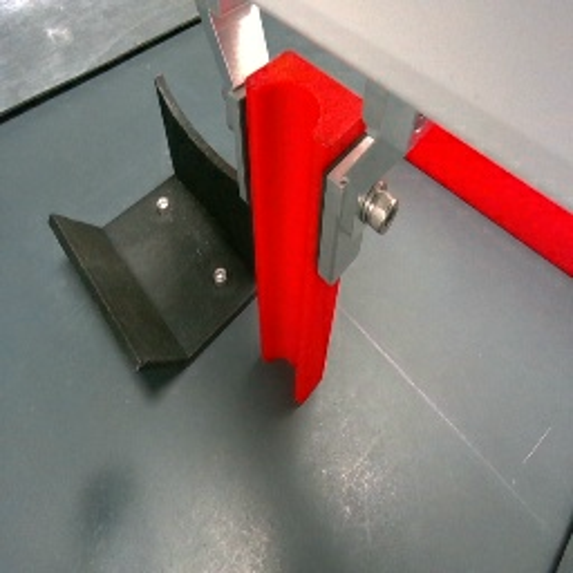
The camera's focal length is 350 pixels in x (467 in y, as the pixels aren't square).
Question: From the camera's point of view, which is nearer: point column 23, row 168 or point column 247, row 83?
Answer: Point column 247, row 83.

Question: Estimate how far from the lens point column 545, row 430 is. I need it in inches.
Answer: 8.6 in.

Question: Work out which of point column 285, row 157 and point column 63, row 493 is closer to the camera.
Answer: Point column 285, row 157.

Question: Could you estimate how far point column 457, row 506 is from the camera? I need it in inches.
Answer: 7.8 in.

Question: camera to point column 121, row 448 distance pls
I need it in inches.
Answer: 8.3 in.

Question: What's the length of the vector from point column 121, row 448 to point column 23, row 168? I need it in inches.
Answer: 9.2 in.

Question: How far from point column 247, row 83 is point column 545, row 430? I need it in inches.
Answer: 9.3 in.

